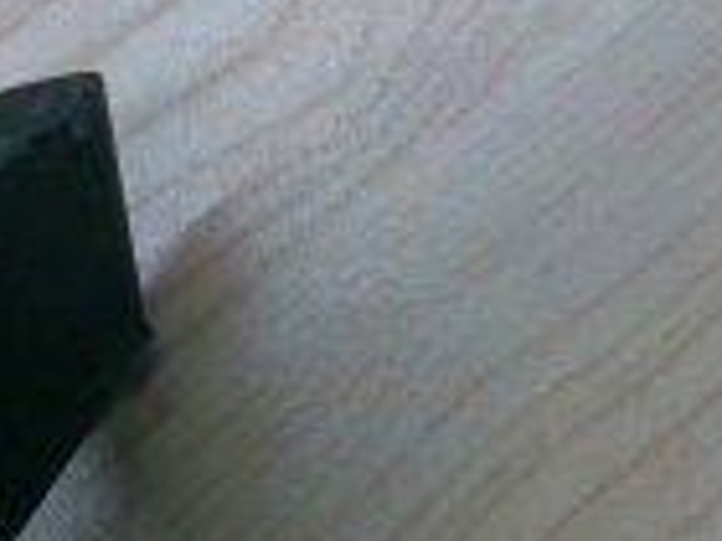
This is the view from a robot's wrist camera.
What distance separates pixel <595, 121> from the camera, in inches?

approx. 4.0 inches

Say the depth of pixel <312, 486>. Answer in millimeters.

approx. 97 millimeters

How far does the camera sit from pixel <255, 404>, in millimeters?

approx. 100 millimeters

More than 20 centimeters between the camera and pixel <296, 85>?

no

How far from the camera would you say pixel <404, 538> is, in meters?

approx. 0.094 meters

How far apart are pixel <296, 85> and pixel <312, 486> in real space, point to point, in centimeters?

approx. 3.7 centimeters

